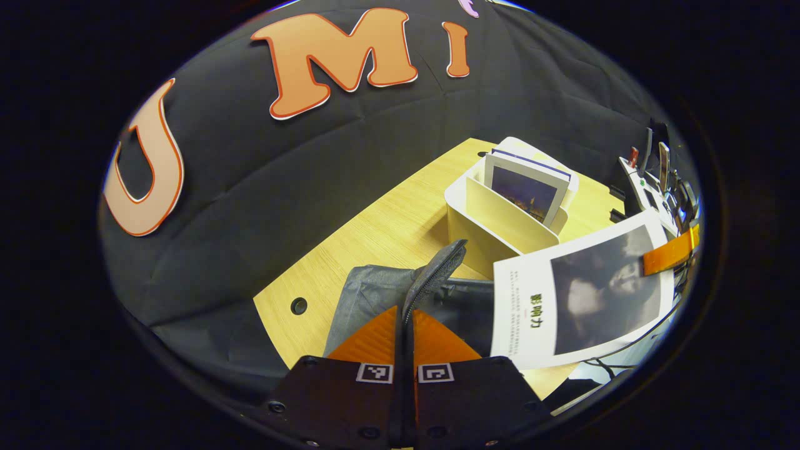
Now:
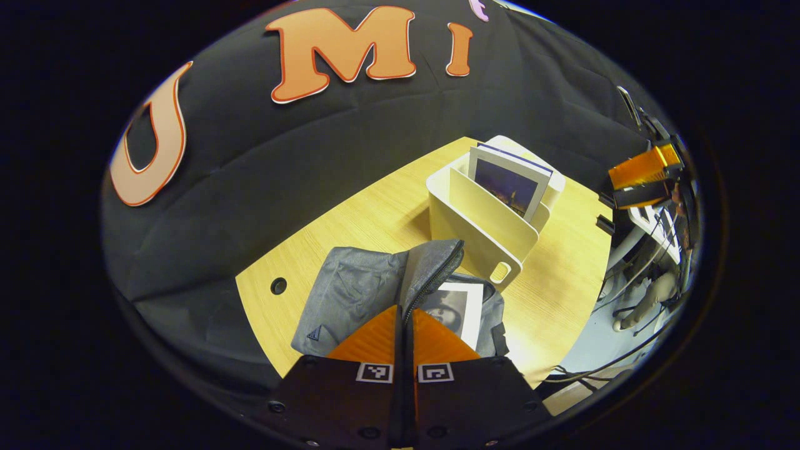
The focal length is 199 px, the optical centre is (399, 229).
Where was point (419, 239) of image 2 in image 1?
[436, 249]
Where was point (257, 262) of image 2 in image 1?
[273, 283]
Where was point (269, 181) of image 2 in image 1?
[278, 202]
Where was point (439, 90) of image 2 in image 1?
[442, 93]
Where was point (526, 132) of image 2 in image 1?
[531, 128]
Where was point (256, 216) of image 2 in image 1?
[268, 238]
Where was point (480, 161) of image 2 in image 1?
[496, 169]
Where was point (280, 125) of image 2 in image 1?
[283, 143]
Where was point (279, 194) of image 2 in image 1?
[290, 214]
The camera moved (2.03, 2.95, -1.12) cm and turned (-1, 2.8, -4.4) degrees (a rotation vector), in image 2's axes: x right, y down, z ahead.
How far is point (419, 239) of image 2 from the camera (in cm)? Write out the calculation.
Same point in image 1: (436, 249)
Lens distortion: small
With the camera's turn undone = (436, 249) rotated by (1, -2.8, 4.4) degrees = (424, 248)
Parallax in y = 248 − 239 = 9 px, too small to triangulate
Depth ≈ 50.8 cm
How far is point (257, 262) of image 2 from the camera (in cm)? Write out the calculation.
Same point in image 1: (273, 283)
Lens distortion: too large to triangulate
Depth ≈ 50.7 cm
